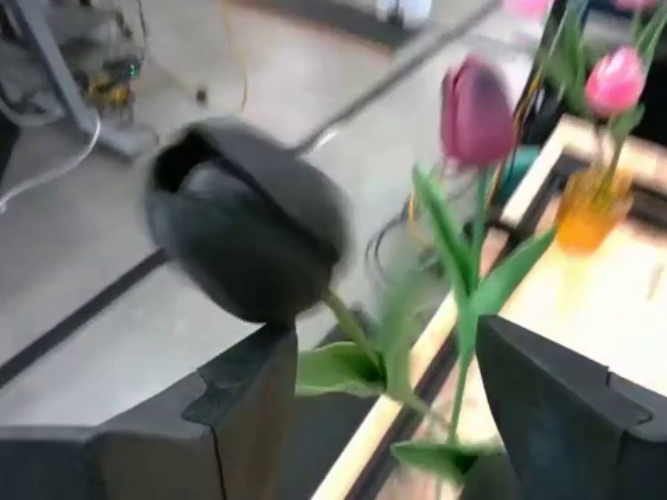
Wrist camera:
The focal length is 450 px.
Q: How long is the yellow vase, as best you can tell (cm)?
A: 10.4 centimeters.
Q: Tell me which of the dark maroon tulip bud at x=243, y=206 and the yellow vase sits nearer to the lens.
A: The dark maroon tulip bud.
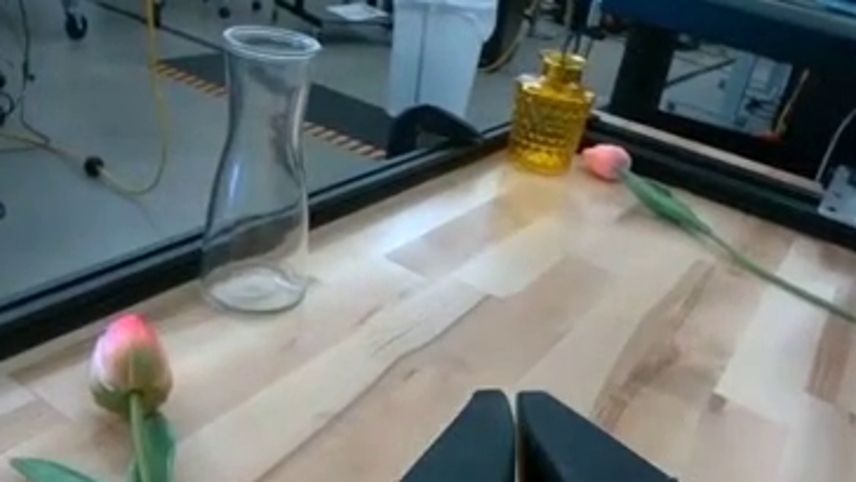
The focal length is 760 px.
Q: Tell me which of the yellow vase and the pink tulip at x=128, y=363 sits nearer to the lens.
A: The pink tulip.
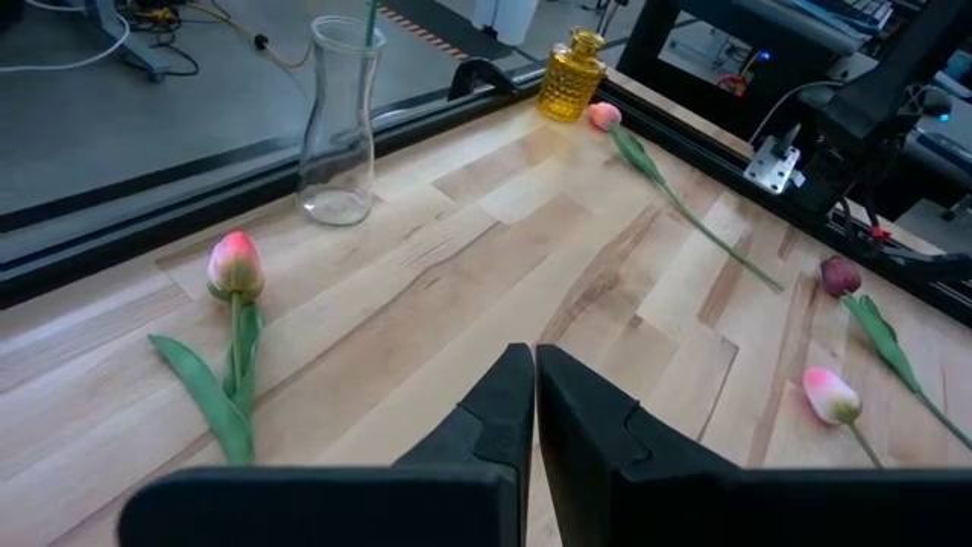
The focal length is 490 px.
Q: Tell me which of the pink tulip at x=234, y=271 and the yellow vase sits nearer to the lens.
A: The pink tulip.
